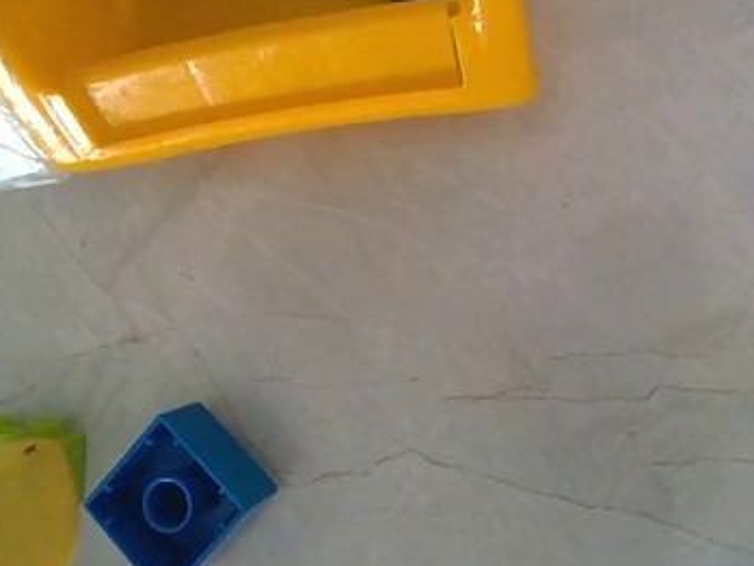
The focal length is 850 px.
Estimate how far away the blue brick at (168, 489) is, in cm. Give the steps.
Physical span ≈ 3.2 cm
Endpoints: (127, 451), (223, 541)
Span in the image = √((223 - 127)² + (541 - 451)²) = 132 px
Distance = focal length × physical span / span in the image = 850 × 3.2 / 132 = 20.6 cm
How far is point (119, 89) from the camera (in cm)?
19.4
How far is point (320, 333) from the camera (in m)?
0.222
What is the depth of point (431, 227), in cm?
21.8
